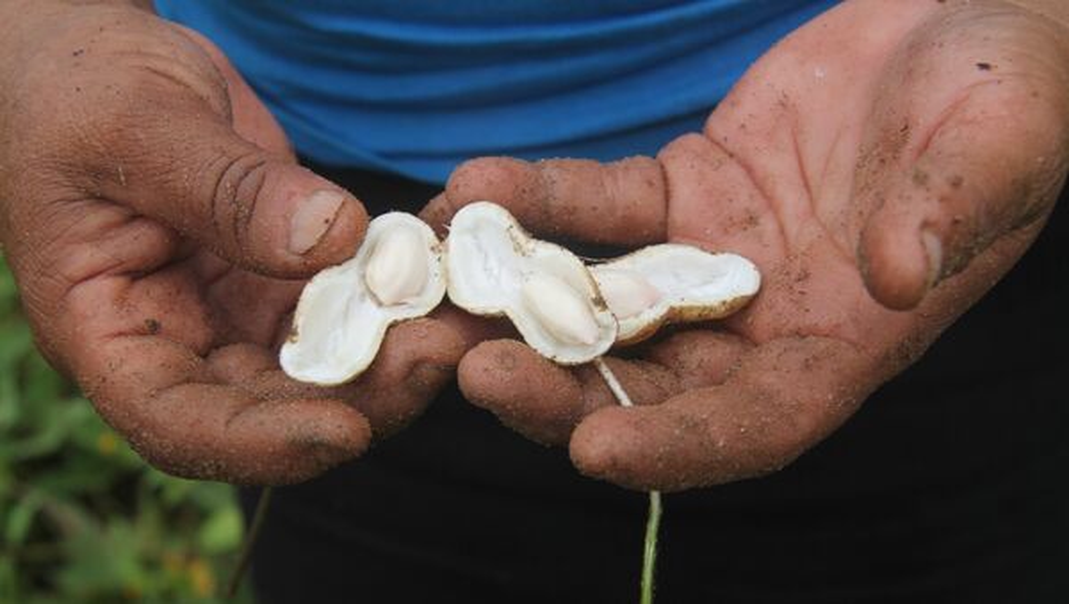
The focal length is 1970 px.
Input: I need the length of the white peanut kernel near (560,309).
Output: 1.6 cm
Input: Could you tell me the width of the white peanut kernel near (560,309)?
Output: 0.8 cm
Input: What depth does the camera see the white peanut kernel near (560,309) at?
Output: 33.7 cm
